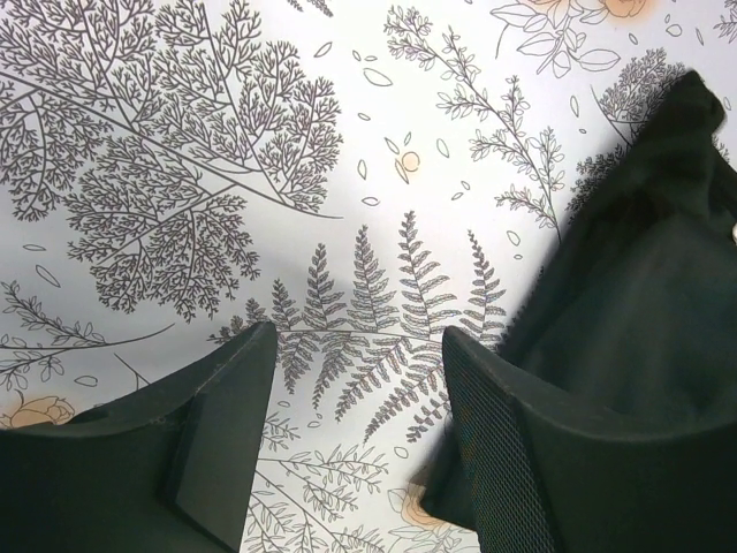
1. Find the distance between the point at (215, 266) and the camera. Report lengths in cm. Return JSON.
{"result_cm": 16.0}
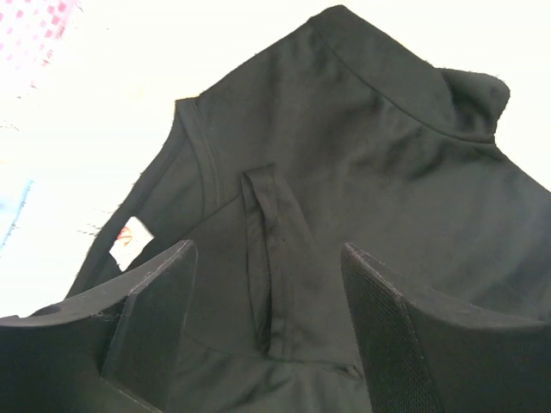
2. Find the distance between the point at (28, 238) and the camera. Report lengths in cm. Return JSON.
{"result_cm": 23.0}
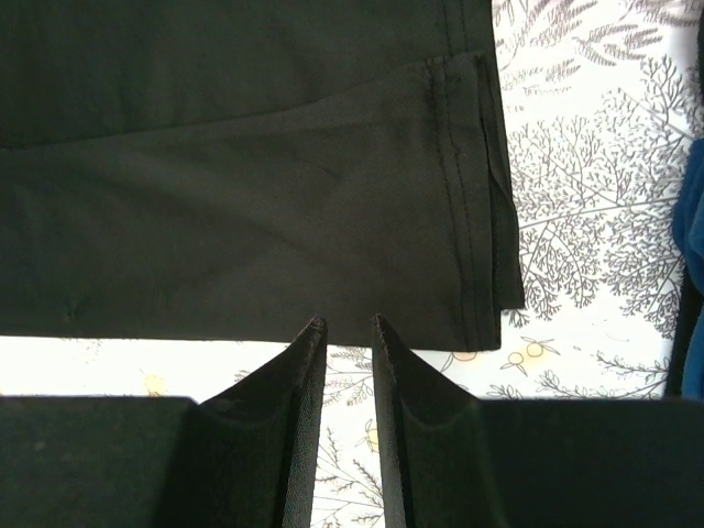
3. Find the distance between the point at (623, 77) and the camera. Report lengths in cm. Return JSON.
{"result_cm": 15.9}
